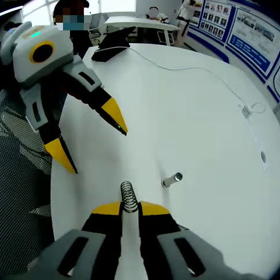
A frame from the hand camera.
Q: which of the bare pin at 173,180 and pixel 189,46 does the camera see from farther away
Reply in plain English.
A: From the camera's viewpoint, the farther of the bare pin at 173,180 and pixel 189,46 is pixel 189,46.
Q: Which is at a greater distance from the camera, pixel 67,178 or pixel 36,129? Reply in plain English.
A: Comparing pixel 67,178 with pixel 36,129, the object at greater depth is pixel 67,178.
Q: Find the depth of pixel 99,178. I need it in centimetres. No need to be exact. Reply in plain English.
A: Measured from the camera, pixel 99,178 is 20 cm away.
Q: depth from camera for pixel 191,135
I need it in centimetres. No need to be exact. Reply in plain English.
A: From the viewpoint of this photo, pixel 191,135 is 26 cm away.
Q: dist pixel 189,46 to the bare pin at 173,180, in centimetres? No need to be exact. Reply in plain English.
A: The distance of pixel 189,46 from the bare pin at 173,180 is about 396 cm.
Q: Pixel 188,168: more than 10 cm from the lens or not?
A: Yes
